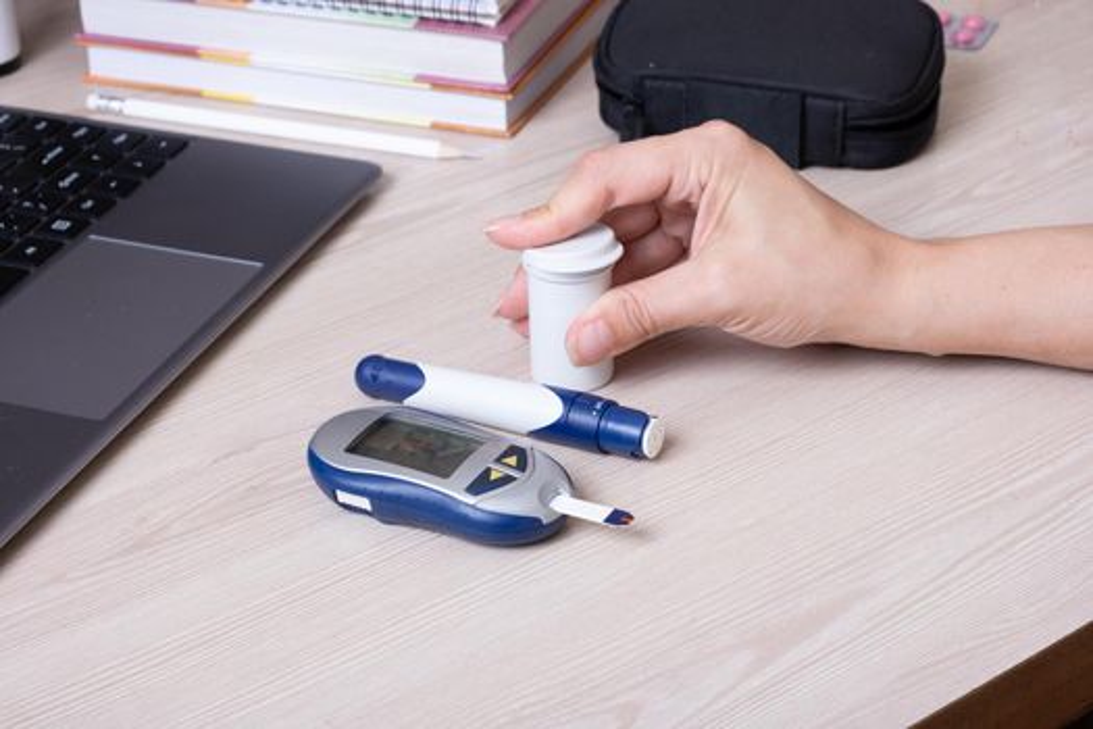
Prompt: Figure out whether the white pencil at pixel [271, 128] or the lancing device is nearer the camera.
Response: the lancing device

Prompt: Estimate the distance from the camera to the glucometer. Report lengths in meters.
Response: 0.805m

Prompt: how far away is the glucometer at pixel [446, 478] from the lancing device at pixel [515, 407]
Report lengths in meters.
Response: 0.057m

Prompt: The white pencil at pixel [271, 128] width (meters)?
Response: 0.007m

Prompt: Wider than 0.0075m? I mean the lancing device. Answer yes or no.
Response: yes

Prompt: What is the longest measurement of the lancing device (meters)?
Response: 0.108m

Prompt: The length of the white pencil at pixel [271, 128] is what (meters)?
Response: 0.161m

